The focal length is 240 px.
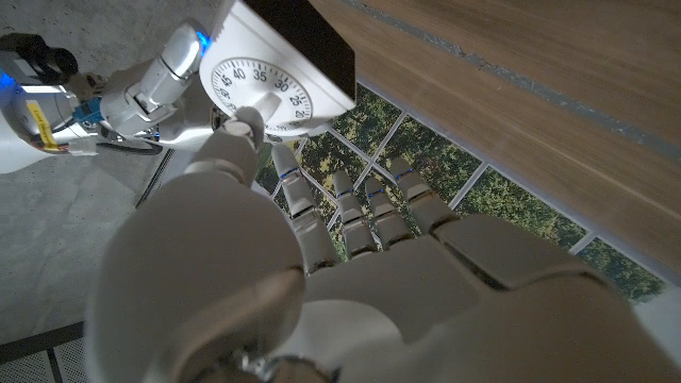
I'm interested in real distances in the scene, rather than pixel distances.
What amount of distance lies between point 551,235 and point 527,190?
0.281 feet

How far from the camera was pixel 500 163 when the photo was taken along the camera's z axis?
18.15 inches

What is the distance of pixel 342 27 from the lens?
1.386 ft

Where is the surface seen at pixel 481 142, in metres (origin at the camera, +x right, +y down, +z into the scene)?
(0.269, -0.093, 0.439)

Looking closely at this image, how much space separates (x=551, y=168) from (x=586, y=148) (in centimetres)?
10.0

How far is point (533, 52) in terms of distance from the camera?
0.20 metres

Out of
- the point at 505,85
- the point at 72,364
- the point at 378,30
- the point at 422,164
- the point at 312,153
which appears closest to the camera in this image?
the point at 505,85

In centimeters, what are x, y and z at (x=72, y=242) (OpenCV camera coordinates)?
(-106.0, 16.7, 96.4)

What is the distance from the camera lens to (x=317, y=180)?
0.66 m

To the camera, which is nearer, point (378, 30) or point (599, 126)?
point (599, 126)

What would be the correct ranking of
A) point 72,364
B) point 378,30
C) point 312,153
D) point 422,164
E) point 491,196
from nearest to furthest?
point 378,30 < point 491,196 < point 422,164 < point 312,153 < point 72,364

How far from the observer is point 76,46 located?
0.66 metres

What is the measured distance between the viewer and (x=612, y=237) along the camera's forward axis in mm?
399

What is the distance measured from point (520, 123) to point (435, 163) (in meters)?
0.23

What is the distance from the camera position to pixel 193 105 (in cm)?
21.6

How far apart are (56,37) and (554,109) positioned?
1079 millimetres

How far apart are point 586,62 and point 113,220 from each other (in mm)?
1435

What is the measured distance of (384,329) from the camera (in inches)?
2.18

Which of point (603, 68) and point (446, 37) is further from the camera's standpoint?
point (446, 37)

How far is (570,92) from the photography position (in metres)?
0.21

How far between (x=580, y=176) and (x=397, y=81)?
312 mm

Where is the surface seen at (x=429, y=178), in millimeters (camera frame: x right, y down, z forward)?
(211, -39, 534)

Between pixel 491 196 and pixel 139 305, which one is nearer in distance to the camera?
pixel 139 305
